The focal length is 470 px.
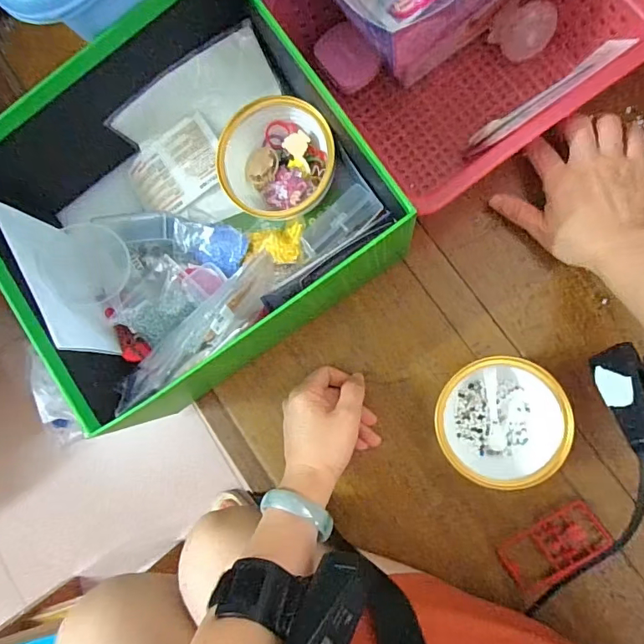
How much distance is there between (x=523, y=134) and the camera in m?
0.36

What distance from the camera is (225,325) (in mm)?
355

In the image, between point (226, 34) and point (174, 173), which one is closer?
point (226, 34)

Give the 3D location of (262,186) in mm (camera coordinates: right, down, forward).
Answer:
(-55, -125, 429)

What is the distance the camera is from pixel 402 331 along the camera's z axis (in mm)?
433

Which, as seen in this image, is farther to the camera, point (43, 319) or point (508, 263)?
point (508, 263)

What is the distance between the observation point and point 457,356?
0.42 meters

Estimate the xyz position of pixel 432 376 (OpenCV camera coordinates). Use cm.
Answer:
(10.1, 5.0, 42.7)

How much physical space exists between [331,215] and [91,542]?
2.917 feet

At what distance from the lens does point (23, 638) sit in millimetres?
732

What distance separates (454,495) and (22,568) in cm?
91.2

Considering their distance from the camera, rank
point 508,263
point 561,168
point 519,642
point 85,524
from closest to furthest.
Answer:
1. point 519,642
2. point 561,168
3. point 508,263
4. point 85,524

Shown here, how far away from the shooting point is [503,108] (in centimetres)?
42.9

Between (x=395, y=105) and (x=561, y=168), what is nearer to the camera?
(x=561, y=168)

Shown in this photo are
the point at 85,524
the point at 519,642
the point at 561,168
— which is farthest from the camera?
the point at 85,524

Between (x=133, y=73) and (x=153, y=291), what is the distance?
0.624ft

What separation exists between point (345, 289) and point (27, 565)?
2.975 ft

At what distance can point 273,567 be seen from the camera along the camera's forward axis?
30.7 cm

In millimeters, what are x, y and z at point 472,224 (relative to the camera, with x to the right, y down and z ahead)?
(137, -89, 426)

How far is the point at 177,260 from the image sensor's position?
40.9cm

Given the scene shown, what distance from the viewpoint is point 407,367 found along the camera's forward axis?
431 millimetres

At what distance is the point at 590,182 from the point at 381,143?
184 mm

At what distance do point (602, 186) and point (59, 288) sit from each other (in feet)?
1.48
